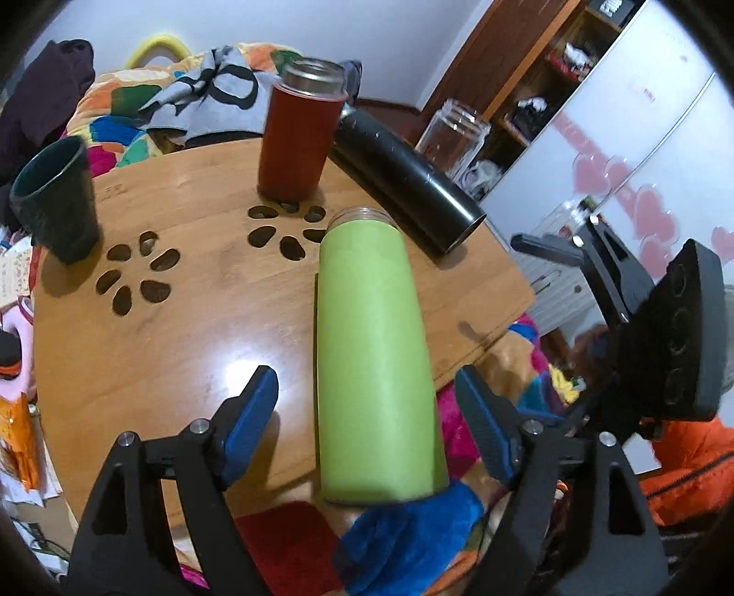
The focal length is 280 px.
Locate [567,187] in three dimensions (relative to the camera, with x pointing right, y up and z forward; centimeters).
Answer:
(101.4, 55.4, 108.2)

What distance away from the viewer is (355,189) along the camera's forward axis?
294 mm

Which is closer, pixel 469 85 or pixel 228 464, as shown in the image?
pixel 228 464

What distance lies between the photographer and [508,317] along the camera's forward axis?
0.284 metres

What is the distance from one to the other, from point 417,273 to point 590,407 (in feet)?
0.613

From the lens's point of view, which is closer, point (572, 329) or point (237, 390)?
point (237, 390)

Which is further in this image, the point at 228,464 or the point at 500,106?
the point at 500,106

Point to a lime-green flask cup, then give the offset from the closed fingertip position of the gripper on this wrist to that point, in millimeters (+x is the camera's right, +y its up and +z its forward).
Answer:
[374, 349], offset (3, 11, -3)

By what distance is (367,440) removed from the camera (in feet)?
0.347

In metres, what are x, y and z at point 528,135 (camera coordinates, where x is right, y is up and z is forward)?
(0.941, 0.938, 1.249)

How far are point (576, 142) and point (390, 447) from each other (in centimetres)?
156.9

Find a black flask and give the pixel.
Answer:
(404,179)

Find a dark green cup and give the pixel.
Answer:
[55,197]

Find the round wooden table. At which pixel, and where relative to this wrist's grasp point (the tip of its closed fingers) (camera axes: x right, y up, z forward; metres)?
(184,330), offset (-0.121, 0.012, 0.026)

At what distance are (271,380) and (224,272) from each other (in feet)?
0.390

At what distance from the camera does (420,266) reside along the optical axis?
266mm

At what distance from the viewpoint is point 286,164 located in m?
0.209

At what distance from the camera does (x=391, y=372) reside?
0.123 m

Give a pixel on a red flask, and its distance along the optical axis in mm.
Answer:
[298, 138], 189 mm

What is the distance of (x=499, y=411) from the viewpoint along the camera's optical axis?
0.078m

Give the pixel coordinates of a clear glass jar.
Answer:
(454, 133)

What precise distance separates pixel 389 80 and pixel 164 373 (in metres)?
2.542

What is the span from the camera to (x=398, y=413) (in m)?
0.113
